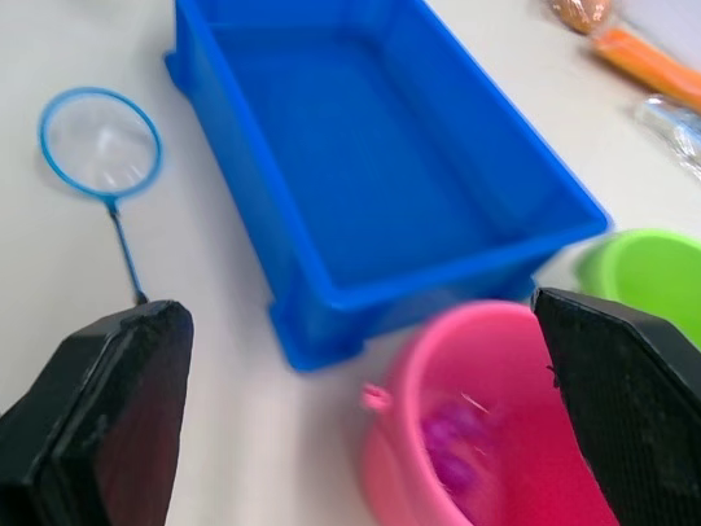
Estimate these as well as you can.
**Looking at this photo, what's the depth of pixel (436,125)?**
Roughly 37.5 centimetres.

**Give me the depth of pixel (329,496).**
Approximately 22.5 centimetres.

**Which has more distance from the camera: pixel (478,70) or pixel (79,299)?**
The more distant is pixel (478,70).

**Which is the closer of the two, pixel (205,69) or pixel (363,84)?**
Looks like pixel (205,69).

